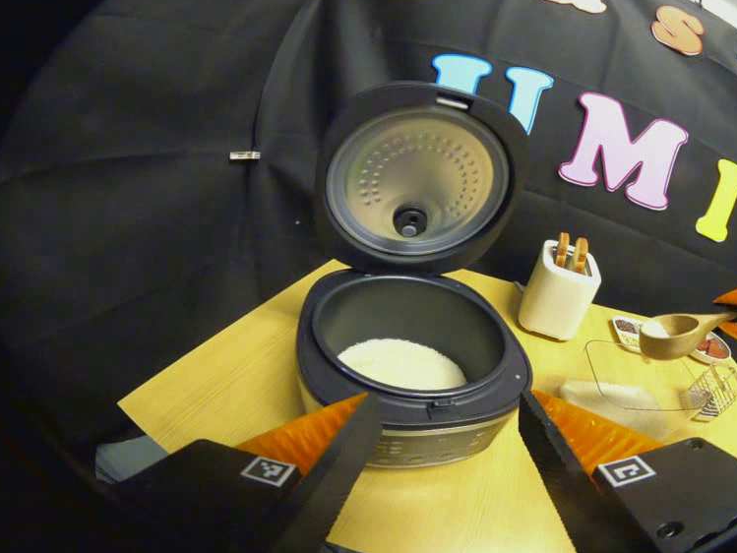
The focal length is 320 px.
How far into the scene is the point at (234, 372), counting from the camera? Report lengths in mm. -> 390
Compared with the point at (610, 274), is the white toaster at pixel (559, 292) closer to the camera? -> Yes
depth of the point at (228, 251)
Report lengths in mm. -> 943
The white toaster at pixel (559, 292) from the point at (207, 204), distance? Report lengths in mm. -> 915
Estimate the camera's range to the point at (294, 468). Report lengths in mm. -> 82
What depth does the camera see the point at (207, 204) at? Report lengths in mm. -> 805
